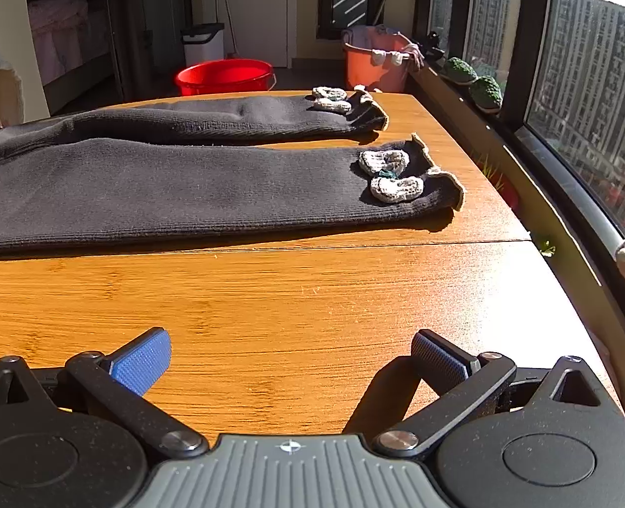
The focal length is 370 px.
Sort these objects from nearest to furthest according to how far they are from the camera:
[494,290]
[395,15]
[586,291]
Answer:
[494,290]
[586,291]
[395,15]

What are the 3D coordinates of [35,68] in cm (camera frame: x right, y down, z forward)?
(-74.4, -50.4, 69.9)

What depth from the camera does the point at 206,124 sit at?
284mm

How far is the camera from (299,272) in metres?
0.194

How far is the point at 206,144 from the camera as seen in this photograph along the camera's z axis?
286mm

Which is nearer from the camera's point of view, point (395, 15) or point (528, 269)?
point (528, 269)

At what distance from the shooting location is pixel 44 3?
115.5 centimetres

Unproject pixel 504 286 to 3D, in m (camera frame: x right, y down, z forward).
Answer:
(0.110, 0.019, 0.191)

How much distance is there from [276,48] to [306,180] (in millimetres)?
2374

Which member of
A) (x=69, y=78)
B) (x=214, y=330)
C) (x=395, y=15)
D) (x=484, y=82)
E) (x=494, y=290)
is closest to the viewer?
(x=214, y=330)

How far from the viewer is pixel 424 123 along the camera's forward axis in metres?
0.350

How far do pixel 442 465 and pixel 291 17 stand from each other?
2.571 m

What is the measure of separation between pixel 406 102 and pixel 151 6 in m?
1.952

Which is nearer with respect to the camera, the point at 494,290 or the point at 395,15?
the point at 494,290

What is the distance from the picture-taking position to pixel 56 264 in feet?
0.610

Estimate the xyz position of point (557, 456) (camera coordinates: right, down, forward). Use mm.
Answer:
(43, 35, 47)

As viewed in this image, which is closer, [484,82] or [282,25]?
[484,82]

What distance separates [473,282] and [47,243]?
10.16 inches

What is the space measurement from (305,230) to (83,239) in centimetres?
13.7

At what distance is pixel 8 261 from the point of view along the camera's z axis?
18.5 centimetres

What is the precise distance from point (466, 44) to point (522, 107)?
2.250 ft

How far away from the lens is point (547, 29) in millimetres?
887

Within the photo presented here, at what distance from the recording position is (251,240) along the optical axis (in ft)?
0.689
